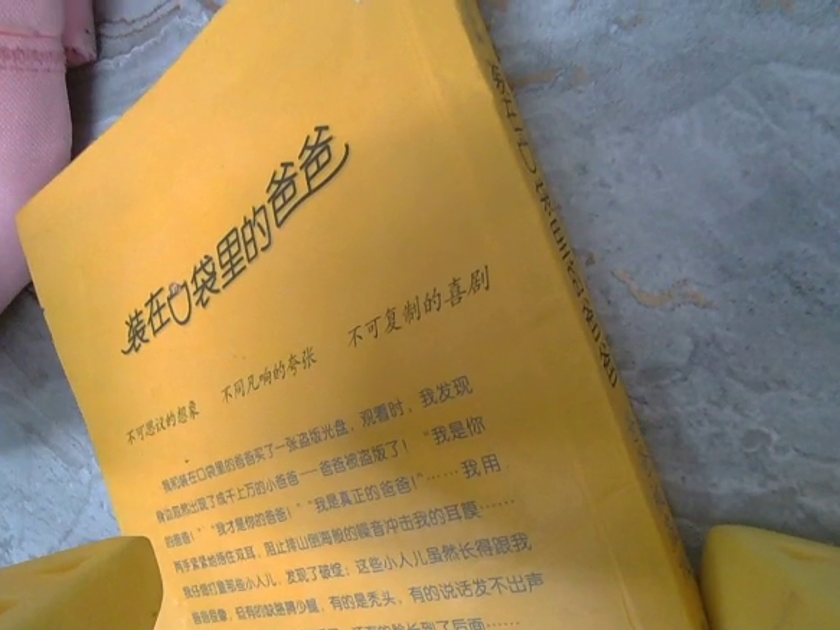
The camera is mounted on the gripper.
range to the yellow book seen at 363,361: 10.7 cm
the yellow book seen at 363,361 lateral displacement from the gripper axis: Left by 1.2 cm
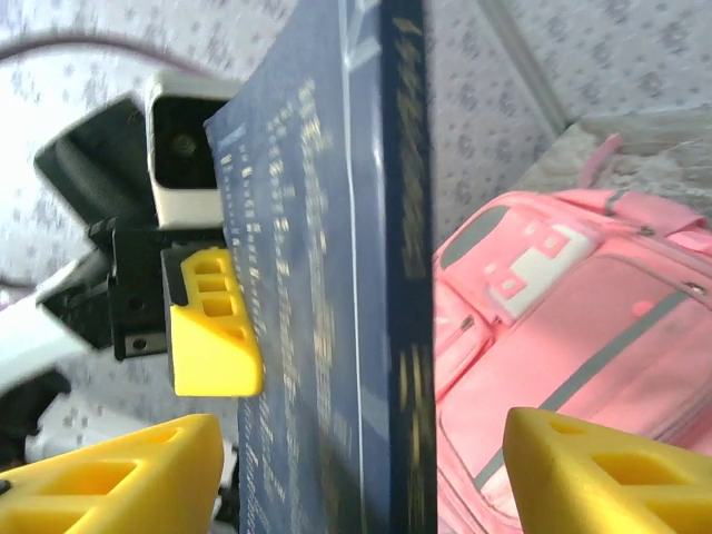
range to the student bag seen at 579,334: 33.9 cm
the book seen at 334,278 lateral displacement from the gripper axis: Left by 0.5 cm
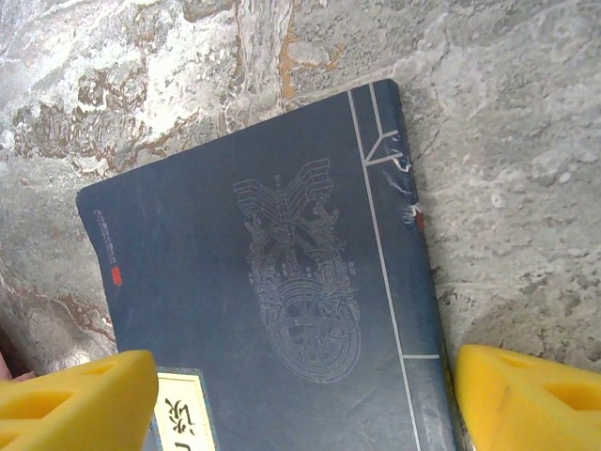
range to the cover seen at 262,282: 11.2 cm
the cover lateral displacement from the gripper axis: Left by 1.3 cm
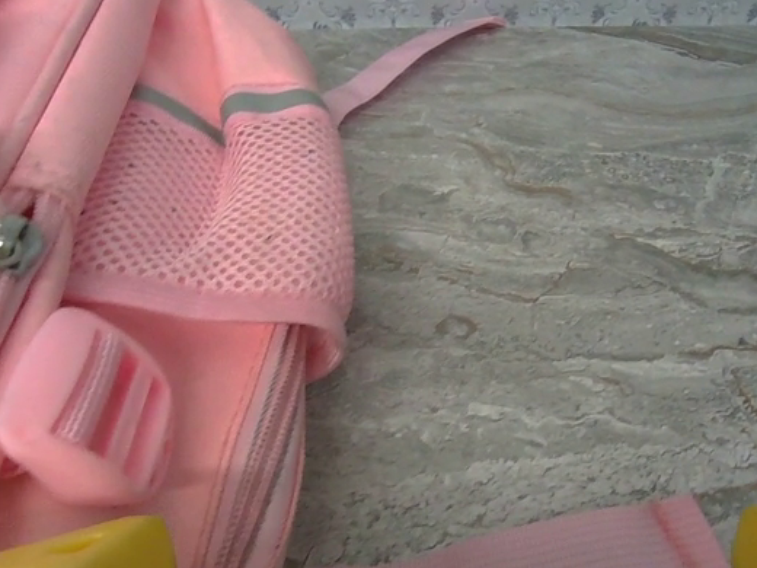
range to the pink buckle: 10.6 cm
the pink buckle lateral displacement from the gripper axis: Left by 6.8 cm
